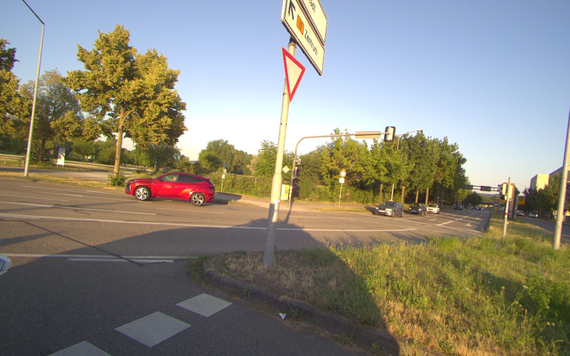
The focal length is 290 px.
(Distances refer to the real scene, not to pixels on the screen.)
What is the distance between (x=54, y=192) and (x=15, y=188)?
146 cm

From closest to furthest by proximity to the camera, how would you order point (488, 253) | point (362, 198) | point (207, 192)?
1. point (488, 253)
2. point (207, 192)
3. point (362, 198)

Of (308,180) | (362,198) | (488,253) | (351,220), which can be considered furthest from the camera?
(362,198)

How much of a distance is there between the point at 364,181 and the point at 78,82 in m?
29.1

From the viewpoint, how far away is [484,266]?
6.33m

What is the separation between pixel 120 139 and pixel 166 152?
95.1 feet

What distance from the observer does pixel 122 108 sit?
20.4 meters

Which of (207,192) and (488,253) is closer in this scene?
(488,253)

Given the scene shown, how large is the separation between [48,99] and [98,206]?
73.6 ft

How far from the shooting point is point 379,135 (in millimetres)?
19020

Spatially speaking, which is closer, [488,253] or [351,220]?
[488,253]

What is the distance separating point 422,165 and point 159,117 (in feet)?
115

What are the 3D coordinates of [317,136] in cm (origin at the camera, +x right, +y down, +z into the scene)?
(228, -349, 2143)

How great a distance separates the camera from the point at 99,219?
8.14 metres

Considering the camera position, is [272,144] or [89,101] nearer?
[89,101]

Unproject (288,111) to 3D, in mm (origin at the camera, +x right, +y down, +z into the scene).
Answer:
(42, -1180, 4843)

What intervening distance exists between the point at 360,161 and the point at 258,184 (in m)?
11.7

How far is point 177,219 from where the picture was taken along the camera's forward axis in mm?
10169

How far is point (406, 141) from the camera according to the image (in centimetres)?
4035

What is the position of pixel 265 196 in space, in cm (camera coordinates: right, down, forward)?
(-209, 101, 3014)

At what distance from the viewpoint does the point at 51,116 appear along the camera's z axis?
1092 inches

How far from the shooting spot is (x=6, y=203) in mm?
8846

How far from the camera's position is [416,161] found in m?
39.7
